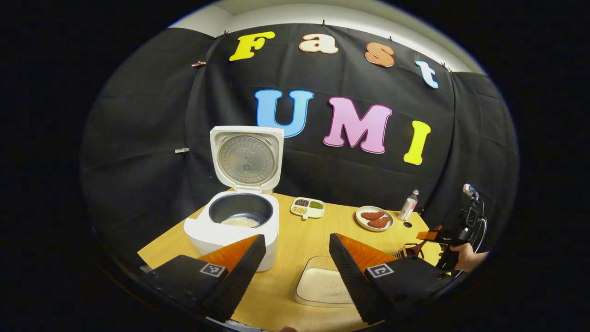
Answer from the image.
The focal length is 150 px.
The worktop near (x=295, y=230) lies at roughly 0.542 m from the camera.
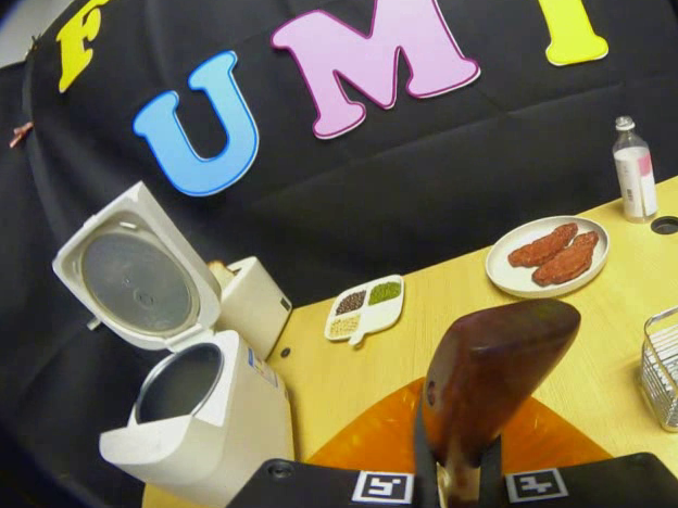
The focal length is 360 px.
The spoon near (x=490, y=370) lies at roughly 0.063 m from the camera.
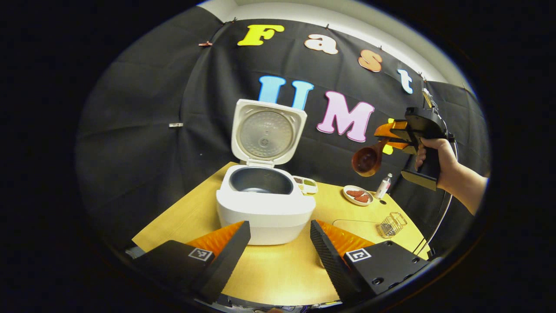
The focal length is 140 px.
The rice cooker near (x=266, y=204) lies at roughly 0.273 m from the camera.
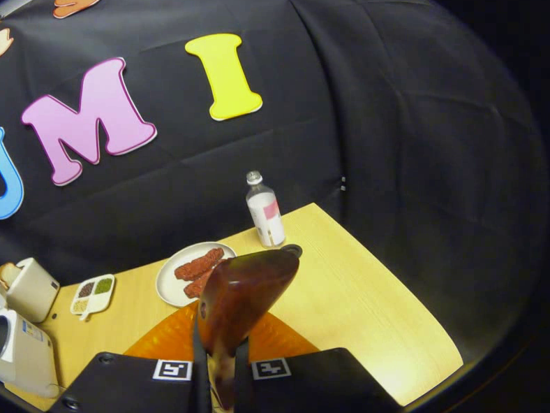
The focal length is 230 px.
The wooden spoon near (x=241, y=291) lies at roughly 0.067 m from the camera.
